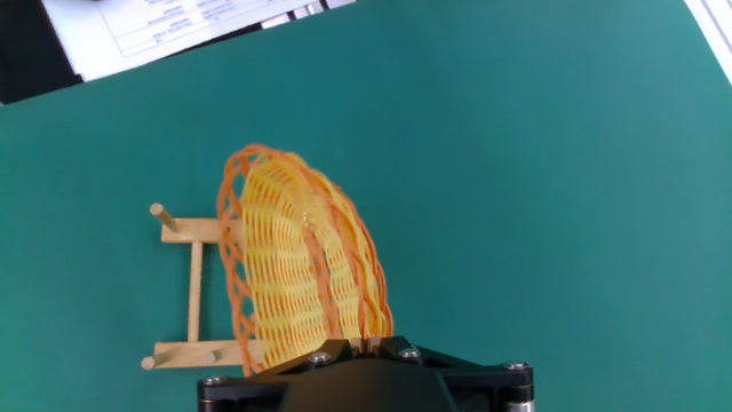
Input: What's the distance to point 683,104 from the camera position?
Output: 43.1 centimetres
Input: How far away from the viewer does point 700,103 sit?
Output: 43.2 centimetres
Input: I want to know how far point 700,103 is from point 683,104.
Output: 1.6 centimetres
